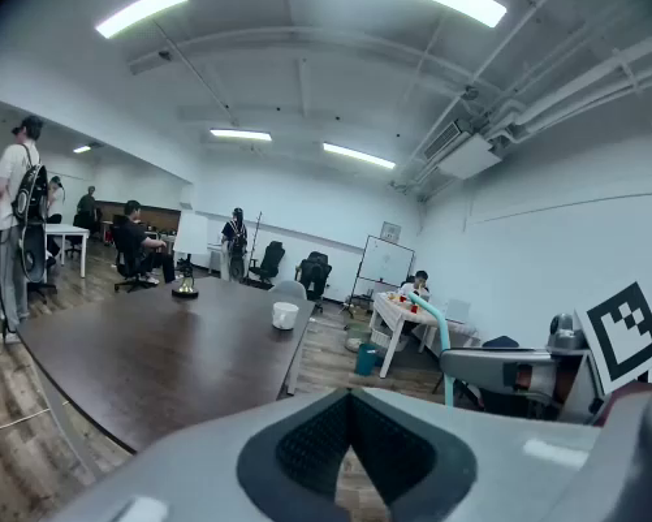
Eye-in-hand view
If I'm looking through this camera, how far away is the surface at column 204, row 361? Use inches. Estimated at 16.7in.
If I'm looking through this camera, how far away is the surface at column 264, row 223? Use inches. Estimated at 174.8in.
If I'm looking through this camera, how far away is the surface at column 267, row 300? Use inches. Estimated at 43.2in.
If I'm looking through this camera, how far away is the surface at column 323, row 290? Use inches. Estimated at 136.1in.
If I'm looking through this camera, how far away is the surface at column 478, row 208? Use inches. Estimated at 94.1in.
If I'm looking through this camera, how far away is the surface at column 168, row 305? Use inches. Estimated at 26.5in.
